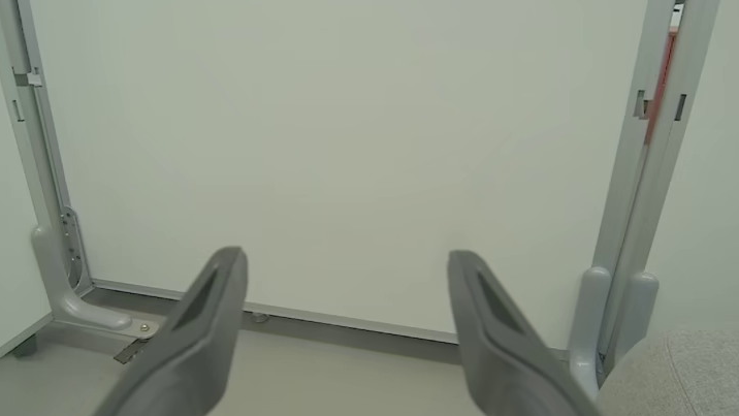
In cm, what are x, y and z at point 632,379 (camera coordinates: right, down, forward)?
(23.6, 15.5, 47.0)

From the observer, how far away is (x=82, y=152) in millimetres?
914

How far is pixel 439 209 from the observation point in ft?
2.686

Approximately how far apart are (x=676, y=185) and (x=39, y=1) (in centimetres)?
104.5

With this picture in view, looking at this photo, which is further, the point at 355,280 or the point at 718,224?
the point at 355,280

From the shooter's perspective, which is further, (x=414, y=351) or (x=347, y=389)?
(x=414, y=351)

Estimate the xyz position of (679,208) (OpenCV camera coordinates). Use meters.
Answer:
(0.435, 0.001, 0.746)

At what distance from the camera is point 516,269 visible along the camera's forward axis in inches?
32.53

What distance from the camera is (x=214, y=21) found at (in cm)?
77.9

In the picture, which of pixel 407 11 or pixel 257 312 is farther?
pixel 257 312

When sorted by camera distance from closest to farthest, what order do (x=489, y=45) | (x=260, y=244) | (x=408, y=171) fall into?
(x=489, y=45)
(x=408, y=171)
(x=260, y=244)

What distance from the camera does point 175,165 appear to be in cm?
88.6

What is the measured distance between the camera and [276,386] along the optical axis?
86.3 centimetres

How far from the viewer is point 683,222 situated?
2.467ft

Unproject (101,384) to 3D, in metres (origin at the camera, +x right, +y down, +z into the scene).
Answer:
(-0.468, 0.309, 0.837)

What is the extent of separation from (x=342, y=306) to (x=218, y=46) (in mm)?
492

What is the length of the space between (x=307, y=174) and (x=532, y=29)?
0.396 m

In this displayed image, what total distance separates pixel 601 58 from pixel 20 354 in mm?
1111

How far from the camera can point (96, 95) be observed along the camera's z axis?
2.840 feet

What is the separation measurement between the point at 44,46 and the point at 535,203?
87.1cm

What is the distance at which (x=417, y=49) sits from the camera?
74.2cm

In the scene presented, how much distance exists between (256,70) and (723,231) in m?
0.722

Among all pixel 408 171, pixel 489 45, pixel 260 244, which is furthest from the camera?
pixel 260 244
